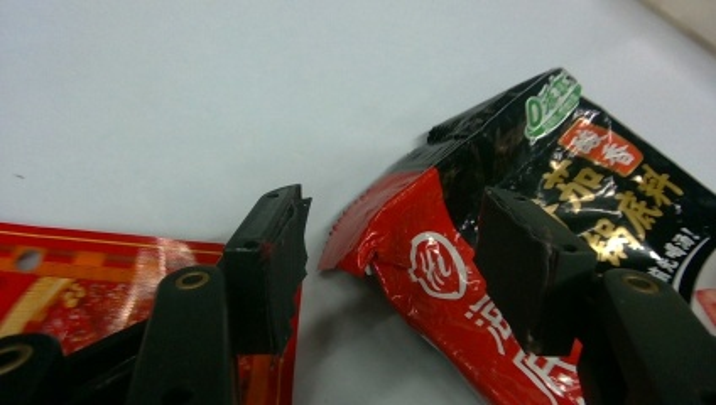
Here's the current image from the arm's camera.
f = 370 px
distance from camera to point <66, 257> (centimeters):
12.4
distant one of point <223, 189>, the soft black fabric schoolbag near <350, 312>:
Not in view
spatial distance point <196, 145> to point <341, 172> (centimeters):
6.7
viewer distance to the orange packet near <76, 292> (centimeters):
12.0
